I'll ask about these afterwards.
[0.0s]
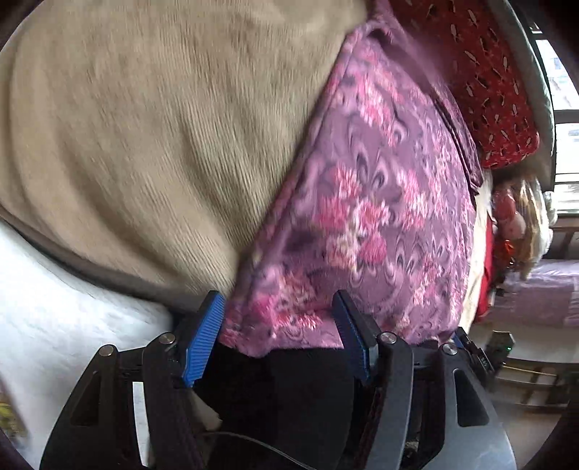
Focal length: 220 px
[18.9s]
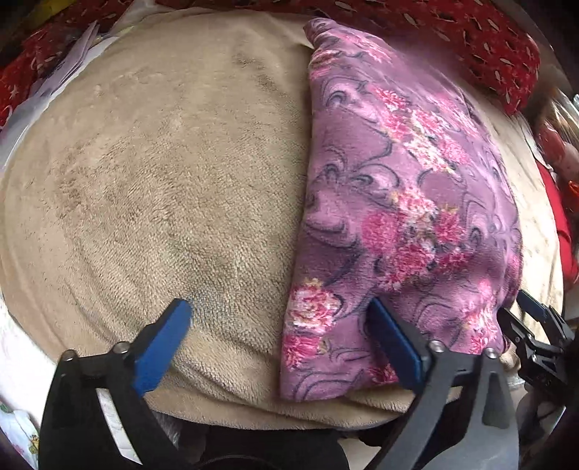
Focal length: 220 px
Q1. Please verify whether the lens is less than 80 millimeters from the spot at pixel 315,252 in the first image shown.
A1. no

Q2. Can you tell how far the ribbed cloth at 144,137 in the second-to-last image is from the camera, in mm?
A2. Looks like 100 millimeters.

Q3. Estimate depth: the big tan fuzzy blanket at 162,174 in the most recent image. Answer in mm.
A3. Maybe 116 millimeters.

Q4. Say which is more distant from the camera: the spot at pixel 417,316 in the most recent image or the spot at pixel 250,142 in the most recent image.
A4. The spot at pixel 250,142 in the most recent image is more distant.

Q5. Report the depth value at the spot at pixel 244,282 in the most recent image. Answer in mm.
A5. Roughly 104 millimeters from the viewpoint.

